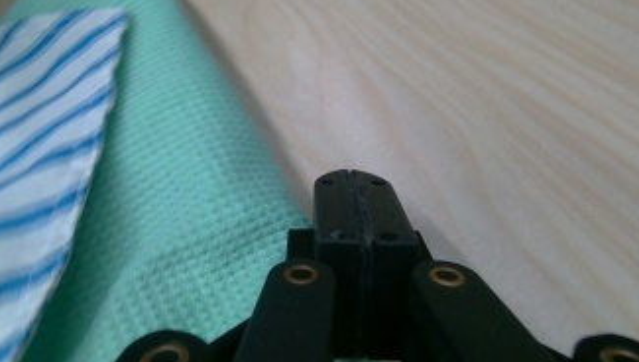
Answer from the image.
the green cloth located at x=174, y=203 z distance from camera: 4 inches
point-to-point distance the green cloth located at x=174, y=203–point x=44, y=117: 2 inches
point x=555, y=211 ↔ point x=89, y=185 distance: 5 inches
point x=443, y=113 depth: 5 inches
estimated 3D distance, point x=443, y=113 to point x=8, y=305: 5 inches
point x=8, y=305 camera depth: 4 inches
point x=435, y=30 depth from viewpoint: 6 inches
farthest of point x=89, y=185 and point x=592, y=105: point x=592, y=105
